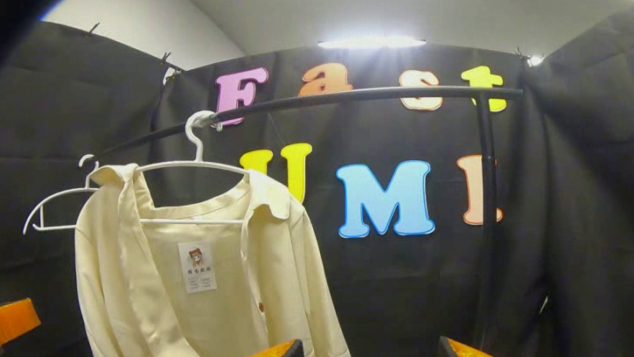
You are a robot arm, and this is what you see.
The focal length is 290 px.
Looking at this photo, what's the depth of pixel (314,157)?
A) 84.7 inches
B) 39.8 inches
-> B
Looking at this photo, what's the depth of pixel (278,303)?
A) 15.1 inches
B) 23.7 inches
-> A
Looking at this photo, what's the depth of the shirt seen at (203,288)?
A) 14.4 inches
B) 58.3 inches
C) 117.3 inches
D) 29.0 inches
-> A
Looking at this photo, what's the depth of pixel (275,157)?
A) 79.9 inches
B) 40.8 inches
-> B
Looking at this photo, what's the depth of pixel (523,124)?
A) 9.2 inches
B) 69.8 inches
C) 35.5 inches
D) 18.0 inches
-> C
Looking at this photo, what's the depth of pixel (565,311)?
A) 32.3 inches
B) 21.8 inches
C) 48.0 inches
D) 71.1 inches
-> B
